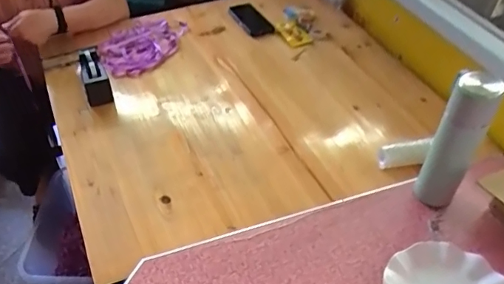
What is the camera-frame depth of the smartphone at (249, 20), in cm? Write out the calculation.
Edge pixels: (236, 5), (266, 35)
Physical size across the line of sight ≈ 11.8 cm
Size in pixels = √((266 - 236)² + (35 - 5)²) = 42 px
Focal length ≈ 470 px
Distance from the camera = focal length · physical size / size in pixels = 470 · 11.8 / 42 = 132.0 cm
